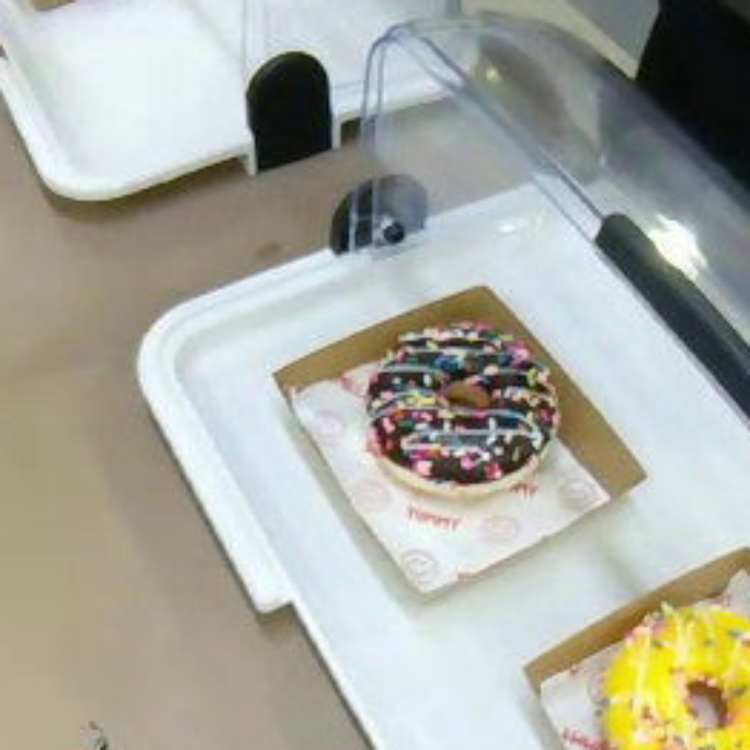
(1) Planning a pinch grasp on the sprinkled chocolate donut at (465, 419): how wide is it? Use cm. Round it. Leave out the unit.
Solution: 9
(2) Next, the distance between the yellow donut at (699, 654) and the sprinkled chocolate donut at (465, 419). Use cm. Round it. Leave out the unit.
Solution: 15
